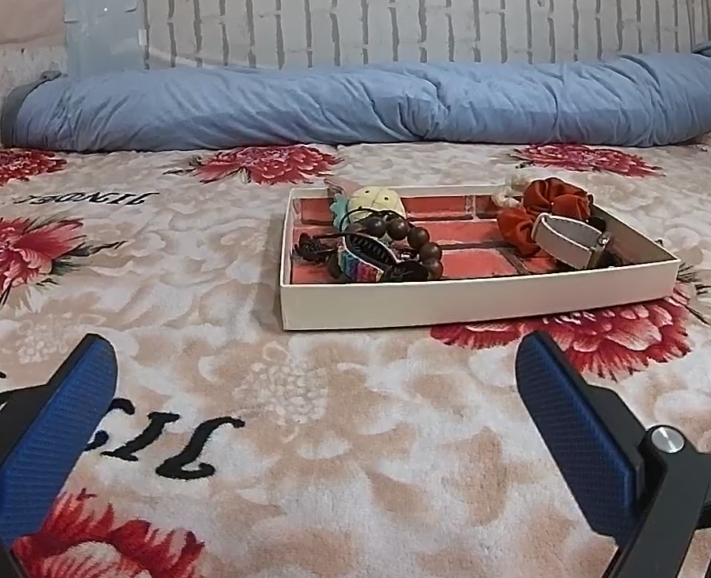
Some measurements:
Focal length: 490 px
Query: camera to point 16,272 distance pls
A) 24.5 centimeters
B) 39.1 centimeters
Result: B)
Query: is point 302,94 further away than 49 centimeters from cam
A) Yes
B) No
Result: A)
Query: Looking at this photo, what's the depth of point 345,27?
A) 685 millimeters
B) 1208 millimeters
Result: B)
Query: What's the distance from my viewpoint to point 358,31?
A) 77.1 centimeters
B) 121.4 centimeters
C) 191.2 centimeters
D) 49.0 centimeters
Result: B)
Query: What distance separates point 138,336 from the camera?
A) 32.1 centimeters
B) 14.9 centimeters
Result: A)
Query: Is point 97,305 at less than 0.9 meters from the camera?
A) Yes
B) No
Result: A)
